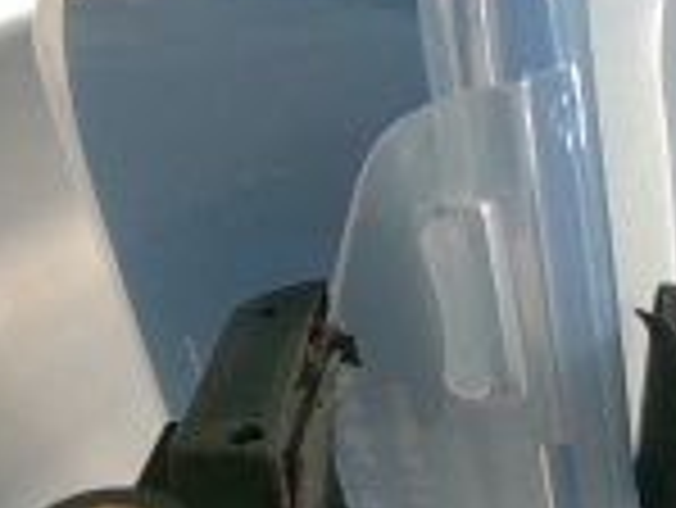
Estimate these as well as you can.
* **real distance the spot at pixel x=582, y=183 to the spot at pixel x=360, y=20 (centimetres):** 3
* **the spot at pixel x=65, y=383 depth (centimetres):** 16
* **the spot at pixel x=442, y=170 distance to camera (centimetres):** 10
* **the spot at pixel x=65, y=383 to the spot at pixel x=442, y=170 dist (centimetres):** 9
